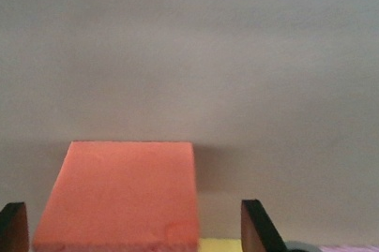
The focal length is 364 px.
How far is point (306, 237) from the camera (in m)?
0.20
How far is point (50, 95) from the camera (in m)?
0.17
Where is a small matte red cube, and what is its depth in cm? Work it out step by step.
Location: (124, 207)
Endpoints: (41, 218), (198, 218)
Span in the image = 198 − 41 = 157 px
Real span ≈ 5.7 cm
Distance = focal length × real span ÷ span in the image = 364 × 5.7 ÷ 157 = 13.2 cm
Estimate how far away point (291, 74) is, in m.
0.16
